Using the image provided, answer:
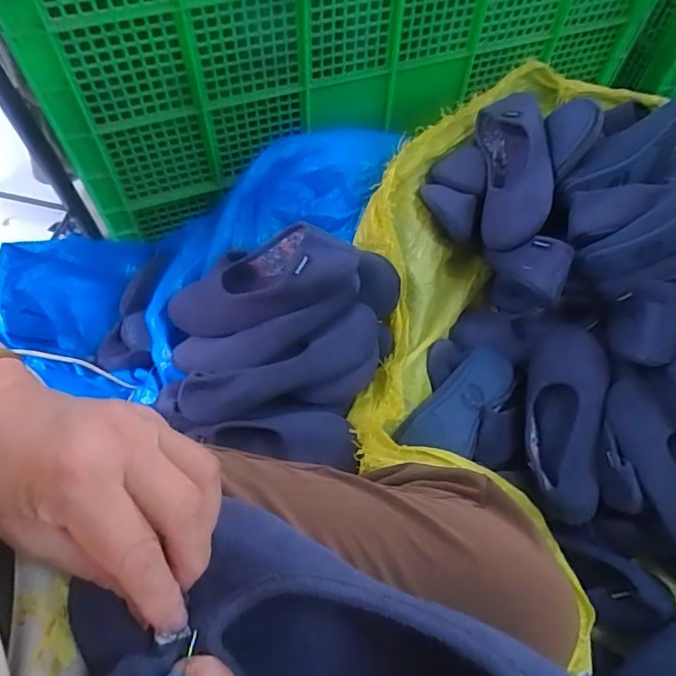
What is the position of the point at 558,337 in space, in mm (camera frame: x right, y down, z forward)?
(318, 0, 760)

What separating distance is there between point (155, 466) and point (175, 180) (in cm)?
73.8

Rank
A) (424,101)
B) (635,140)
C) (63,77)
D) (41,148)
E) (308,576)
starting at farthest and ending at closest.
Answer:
(424,101)
(41,148)
(635,140)
(63,77)
(308,576)

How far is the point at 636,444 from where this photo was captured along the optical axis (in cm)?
66.2

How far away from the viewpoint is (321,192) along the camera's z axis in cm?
82.0

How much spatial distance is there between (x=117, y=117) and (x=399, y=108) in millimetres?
495

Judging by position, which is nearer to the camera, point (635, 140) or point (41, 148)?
point (635, 140)

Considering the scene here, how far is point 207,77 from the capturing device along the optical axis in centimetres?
73.5

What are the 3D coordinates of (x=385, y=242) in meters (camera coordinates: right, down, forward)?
(0.066, -0.133, 0.735)

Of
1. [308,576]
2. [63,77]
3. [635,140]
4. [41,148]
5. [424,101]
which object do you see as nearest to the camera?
[308,576]

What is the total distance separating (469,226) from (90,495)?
2.212 ft

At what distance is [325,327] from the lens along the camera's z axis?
66.3 centimetres

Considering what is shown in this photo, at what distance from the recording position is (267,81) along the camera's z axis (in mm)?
771

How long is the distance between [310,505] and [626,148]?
2.376 feet

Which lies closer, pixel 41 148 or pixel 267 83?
pixel 267 83

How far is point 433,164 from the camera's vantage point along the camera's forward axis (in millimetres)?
787

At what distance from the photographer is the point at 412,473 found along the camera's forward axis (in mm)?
384

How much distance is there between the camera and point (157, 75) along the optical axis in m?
0.708

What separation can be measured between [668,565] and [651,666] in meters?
0.150

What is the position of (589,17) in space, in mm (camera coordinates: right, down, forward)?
(424, -541, 888)

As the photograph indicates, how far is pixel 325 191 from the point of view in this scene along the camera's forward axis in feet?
2.686

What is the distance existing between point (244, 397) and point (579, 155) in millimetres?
582

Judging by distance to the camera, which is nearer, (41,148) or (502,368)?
(502,368)
